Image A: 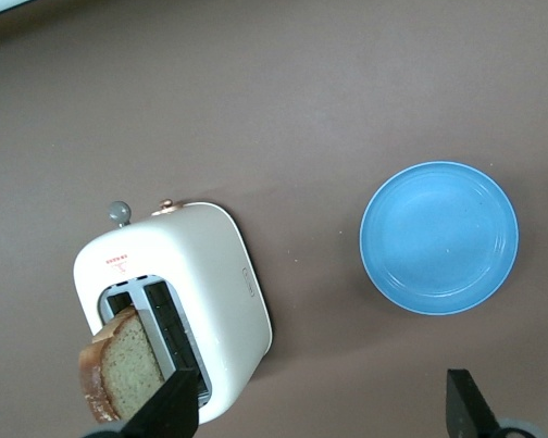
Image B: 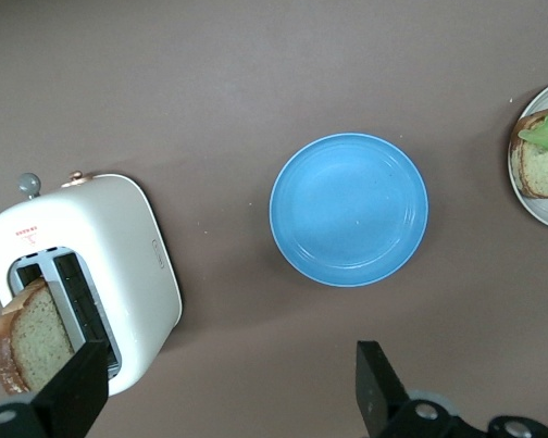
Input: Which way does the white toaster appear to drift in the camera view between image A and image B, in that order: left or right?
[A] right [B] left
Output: B
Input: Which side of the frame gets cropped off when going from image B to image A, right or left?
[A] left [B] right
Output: B
